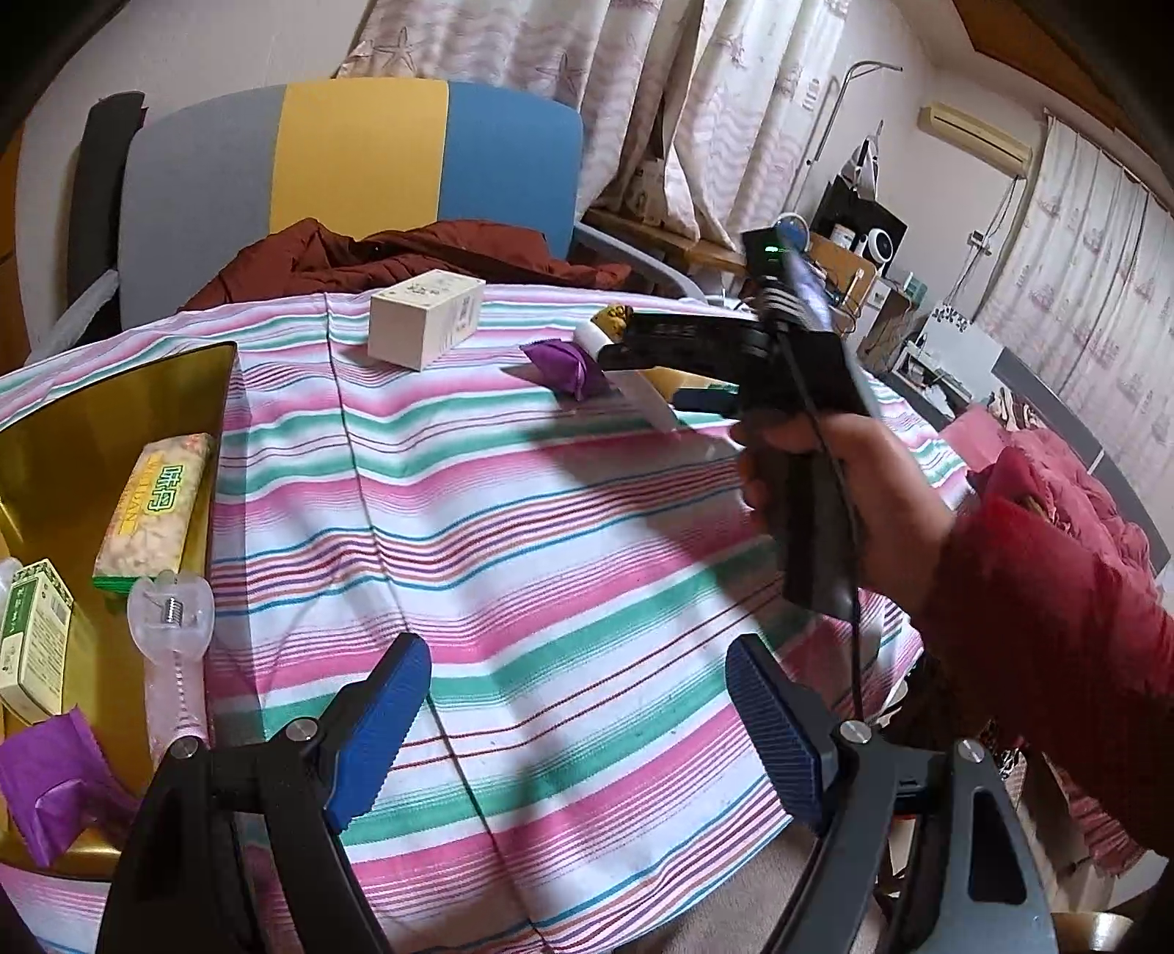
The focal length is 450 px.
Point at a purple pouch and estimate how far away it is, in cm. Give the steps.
Location: (569, 369)
Edge pixels: (546, 382), (586, 352)
Span in the image = √((586 − 546)² + (382 − 352)²) = 50 px
True span ≈ 3.7 cm
Distance = focal length × true span ÷ span in the image = 450 × 3.7 ÷ 50 = 33.3 cm
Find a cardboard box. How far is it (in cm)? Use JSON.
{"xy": [430, 312], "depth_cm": 27.7}
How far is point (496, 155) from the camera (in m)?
0.786
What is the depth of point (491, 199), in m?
0.851
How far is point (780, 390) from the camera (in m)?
0.195
